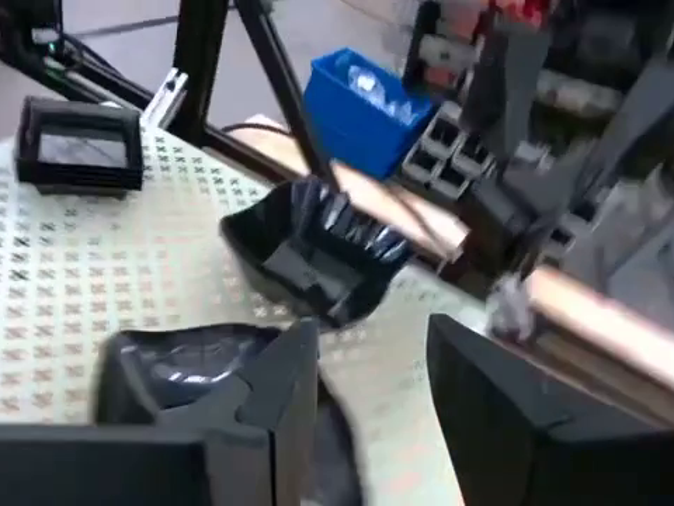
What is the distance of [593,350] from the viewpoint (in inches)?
21.31

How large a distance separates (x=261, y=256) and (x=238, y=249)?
0.016 metres

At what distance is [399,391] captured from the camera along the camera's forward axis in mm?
243

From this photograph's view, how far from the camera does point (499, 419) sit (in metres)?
0.070

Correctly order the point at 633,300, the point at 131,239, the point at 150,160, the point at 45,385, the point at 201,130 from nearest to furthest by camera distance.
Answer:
the point at 45,385, the point at 131,239, the point at 150,160, the point at 201,130, the point at 633,300

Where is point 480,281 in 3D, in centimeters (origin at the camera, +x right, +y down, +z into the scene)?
(15.0, 3.0, 47.5)

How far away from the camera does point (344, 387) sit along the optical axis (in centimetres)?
23.3

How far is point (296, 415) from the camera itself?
73mm

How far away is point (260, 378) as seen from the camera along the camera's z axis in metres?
0.071

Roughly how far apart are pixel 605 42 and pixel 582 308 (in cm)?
46.4

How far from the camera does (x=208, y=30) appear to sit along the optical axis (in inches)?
17.03

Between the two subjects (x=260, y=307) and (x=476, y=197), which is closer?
(x=260, y=307)

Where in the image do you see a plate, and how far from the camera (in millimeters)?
(190, 373), 157 millimeters

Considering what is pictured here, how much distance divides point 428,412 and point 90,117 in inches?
10.34

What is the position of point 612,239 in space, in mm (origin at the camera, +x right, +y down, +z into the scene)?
(1556, -75, 2575)

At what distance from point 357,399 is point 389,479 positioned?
0.132 ft

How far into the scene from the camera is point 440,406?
3.74 inches

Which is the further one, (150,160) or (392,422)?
(150,160)
